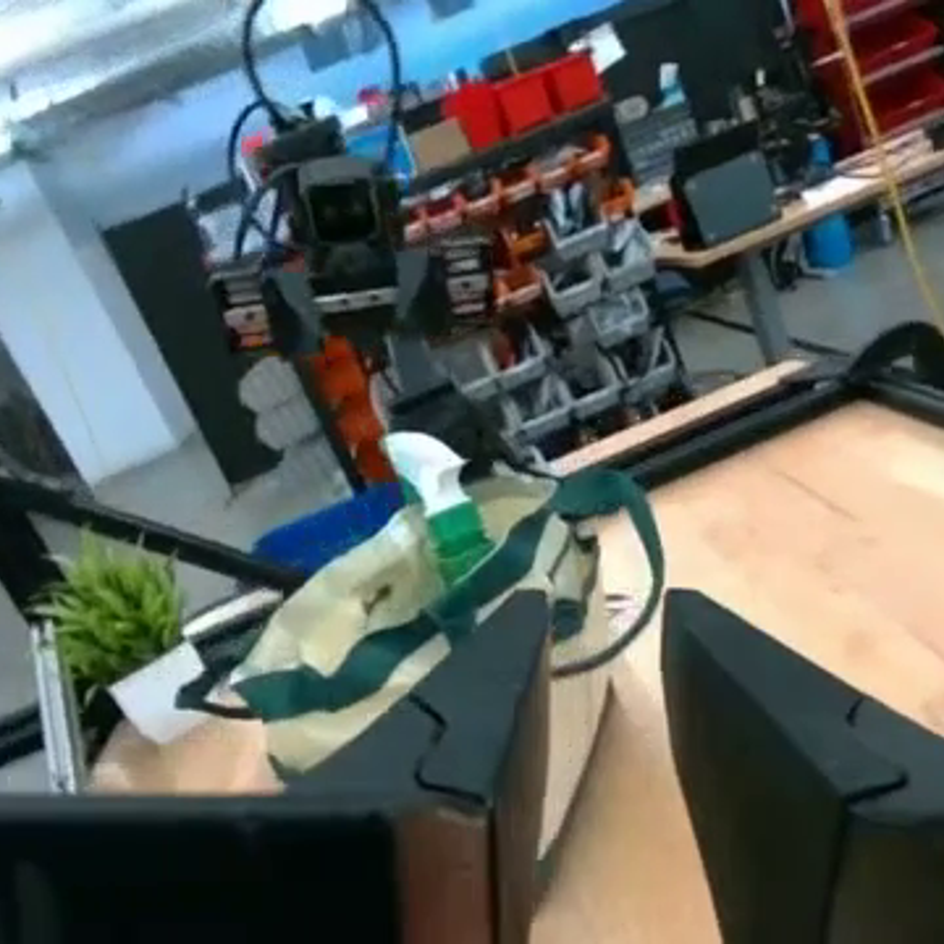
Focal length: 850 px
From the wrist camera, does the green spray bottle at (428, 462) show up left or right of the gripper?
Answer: left
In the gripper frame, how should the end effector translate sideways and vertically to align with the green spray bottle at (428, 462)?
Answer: left by 6 centimeters / down by 10 centimeters
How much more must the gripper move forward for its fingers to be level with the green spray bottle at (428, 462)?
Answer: around 34 centimeters
